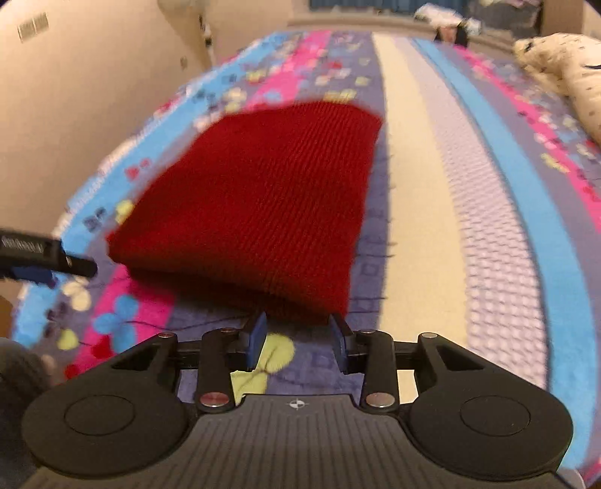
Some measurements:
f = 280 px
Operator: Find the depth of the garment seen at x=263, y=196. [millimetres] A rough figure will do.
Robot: 238 mm
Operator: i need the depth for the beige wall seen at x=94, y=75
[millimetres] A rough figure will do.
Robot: 940 mm
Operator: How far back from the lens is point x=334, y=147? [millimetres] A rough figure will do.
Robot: 273 mm
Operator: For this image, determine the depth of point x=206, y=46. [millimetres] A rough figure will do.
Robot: 1536 mm
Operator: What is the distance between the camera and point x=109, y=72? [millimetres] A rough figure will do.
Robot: 1029 mm
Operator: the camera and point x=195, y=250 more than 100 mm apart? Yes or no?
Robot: Yes
